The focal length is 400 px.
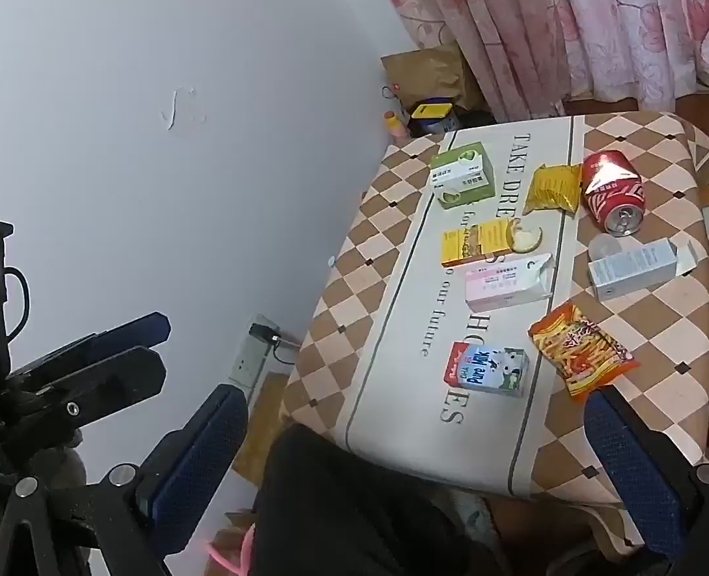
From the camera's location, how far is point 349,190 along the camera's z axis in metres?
1.242

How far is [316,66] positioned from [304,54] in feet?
0.194

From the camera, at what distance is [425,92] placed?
1.291 m

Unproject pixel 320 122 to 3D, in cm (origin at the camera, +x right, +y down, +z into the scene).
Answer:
(-11.2, -49.0, 112.3)

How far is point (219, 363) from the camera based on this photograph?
3.038 ft

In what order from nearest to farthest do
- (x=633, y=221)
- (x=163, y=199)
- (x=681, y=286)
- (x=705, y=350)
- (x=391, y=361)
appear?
(x=705, y=350) → (x=681, y=286) → (x=633, y=221) → (x=391, y=361) → (x=163, y=199)

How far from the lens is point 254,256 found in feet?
3.254

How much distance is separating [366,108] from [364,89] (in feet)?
0.228

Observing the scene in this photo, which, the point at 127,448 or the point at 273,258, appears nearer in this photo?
the point at 127,448

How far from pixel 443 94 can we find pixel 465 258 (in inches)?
38.60

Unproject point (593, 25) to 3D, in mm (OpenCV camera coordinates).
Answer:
(674, -786, 837)

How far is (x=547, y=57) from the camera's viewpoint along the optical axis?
971mm

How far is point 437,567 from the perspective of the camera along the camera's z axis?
0.512 meters

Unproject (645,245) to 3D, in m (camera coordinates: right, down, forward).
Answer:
(0.323, -0.047, 0.361)

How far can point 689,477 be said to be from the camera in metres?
0.055

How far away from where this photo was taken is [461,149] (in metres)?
0.579

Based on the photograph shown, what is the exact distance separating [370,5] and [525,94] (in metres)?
0.619

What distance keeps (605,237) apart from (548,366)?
0.176m

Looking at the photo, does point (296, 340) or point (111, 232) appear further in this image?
point (296, 340)

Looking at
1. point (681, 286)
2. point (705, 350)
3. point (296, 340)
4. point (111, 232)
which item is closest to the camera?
point (705, 350)

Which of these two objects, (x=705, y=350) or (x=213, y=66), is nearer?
(x=705, y=350)

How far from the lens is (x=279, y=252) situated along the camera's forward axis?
105.0 cm

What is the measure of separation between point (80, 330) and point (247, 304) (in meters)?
0.430
